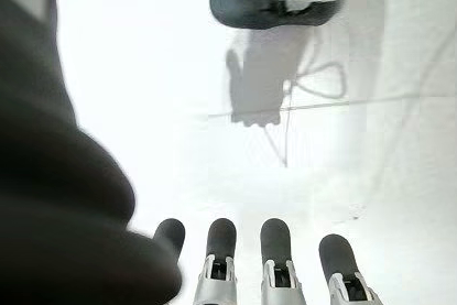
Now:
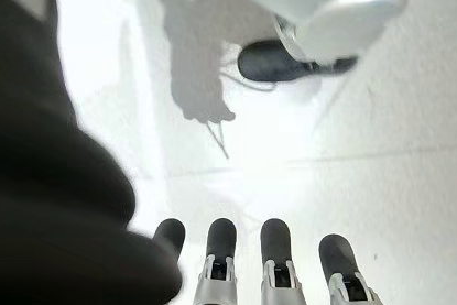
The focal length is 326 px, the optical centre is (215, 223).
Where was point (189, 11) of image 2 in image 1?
out of view
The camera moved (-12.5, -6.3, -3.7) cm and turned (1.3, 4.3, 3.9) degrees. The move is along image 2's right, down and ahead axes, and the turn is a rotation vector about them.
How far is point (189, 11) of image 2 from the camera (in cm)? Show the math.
Match in image 1: out of view, so can't triangulate
Estimated depth ≈ 51.7 cm
